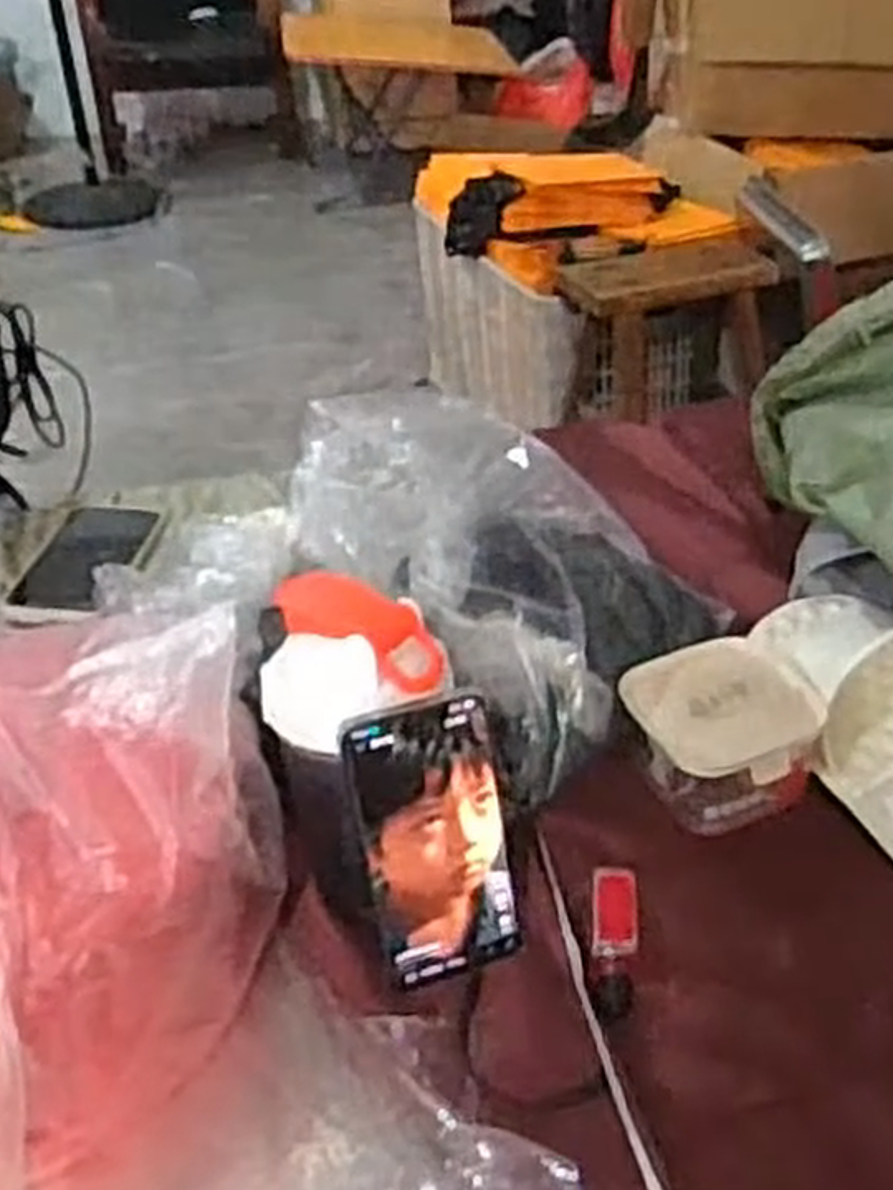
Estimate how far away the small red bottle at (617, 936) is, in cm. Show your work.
Opposite edges: (612, 867), (612, 1022)
True span across the line of sight ~ 8.5 cm
Span in the image = 1022 - 867 = 155 px
Focal length ~ 1280 px
Distance from the camera = focal length * true span / span in the image = 1280 * 8.5 / 155 = 70.2 cm
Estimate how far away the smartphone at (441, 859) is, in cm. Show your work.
Opposite edges: (405, 703), (454, 979)
True span across the line of sight ~ 14.6 cm
Span in the image = sqrt((454 - 405)**2 + (979 - 703)**2) = 280 px
Distance from the camera = focal length * true span / span in the image = 1280 * 14.6 / 280 = 66.7 cm
